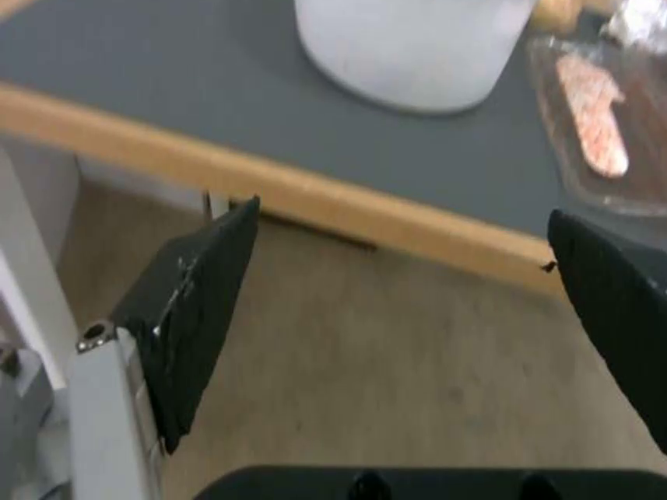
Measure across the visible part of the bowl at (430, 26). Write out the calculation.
Real size ≈ 17.7 cm
Endpoints: (296, 26), (524, 26)
Apparent size = 524 − 296 = 228 px
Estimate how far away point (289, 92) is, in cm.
28.0
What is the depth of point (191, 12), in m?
0.317
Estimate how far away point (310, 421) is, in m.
0.872
